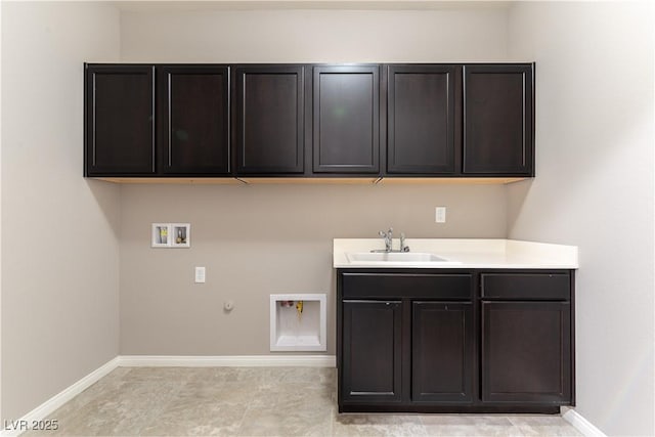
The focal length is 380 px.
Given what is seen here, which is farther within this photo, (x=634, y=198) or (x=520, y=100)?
(x=520, y=100)

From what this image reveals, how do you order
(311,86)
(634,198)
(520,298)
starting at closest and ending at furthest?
(634,198) < (520,298) < (311,86)

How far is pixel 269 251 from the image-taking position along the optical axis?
301cm

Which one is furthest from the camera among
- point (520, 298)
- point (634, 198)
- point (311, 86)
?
point (311, 86)

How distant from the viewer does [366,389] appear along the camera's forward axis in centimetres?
217

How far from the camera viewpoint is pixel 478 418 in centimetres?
222

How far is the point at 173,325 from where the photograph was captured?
3006 millimetres

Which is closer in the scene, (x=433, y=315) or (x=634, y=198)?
(x=634, y=198)

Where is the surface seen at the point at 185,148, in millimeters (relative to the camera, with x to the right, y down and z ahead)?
(-960, -472, 2580)

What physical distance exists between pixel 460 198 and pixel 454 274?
985 millimetres

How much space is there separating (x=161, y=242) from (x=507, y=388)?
8.56ft

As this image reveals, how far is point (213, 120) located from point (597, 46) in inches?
88.9

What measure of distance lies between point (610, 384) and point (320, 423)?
1499mm

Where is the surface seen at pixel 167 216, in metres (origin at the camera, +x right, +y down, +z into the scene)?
(-1.27, -0.02, 3.01)

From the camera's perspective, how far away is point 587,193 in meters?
2.04

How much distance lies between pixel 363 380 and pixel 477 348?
67 cm

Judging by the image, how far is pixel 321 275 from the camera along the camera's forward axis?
301cm

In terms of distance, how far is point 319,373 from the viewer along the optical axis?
2.86 meters

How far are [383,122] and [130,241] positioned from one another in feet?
7.05

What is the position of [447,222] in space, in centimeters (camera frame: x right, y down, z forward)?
(94, 3, 298)

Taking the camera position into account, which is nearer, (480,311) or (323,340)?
(480,311)

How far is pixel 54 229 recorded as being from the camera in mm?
2299

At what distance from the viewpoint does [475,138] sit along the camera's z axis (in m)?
2.54
